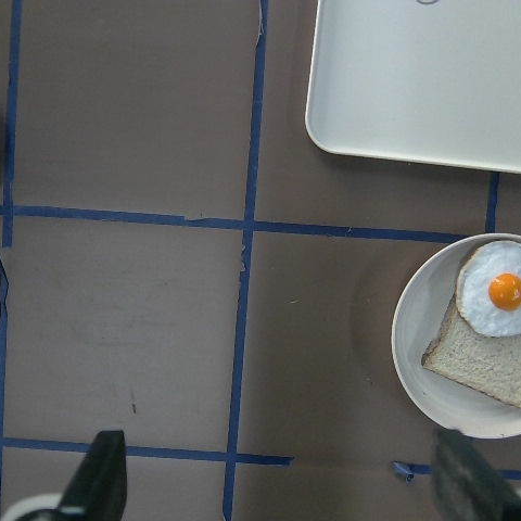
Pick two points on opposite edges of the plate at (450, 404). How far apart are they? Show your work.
Actual span: about 19.8 cm
Edge pixels: (485, 234), (485, 437)
Apparent span = 437 - 234 = 203 px
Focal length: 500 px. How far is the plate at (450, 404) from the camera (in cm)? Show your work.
Distance = focal length * actual span / apparent span = 500 * 19.8 / 203 = 48.8 cm
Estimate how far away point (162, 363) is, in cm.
51.3
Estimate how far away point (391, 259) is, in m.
0.504
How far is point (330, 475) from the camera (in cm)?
51.8
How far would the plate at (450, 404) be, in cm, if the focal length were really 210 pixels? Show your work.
Distance = focal length * actual span / apparent span = 210 * 19.8 / 203 = 20.5 cm
